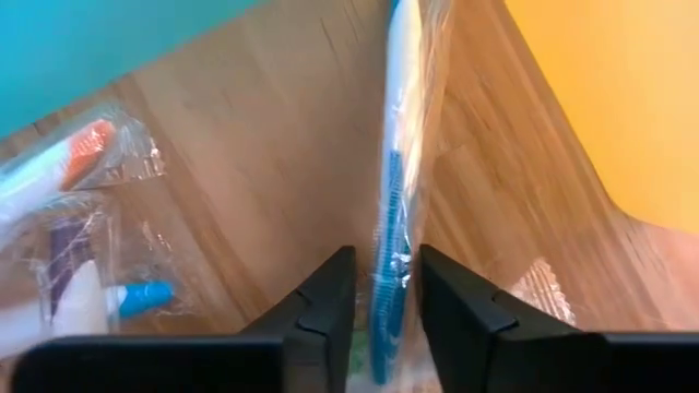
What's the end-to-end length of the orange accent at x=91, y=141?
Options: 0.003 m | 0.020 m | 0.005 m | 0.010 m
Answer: 0.020 m
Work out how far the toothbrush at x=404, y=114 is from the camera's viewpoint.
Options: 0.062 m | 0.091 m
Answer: 0.091 m
